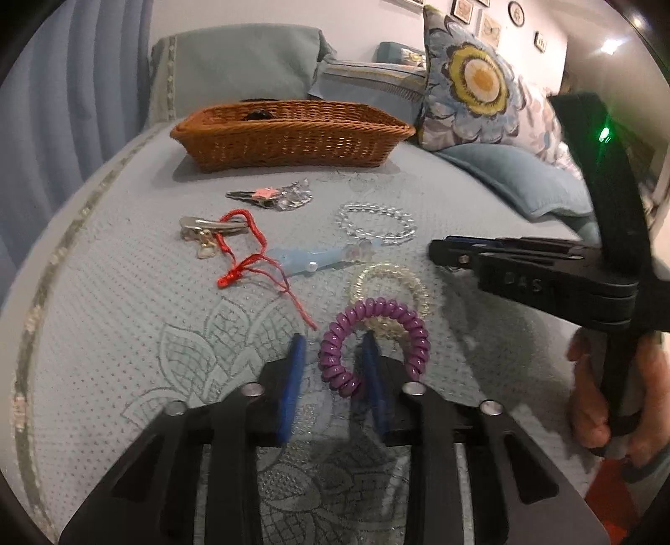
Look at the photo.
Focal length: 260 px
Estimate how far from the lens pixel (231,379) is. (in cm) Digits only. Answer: 10.8
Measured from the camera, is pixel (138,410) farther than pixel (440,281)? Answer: no
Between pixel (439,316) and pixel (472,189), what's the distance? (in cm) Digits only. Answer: 30.1
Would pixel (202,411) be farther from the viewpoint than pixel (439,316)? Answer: no
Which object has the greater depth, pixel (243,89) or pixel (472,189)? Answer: pixel (243,89)
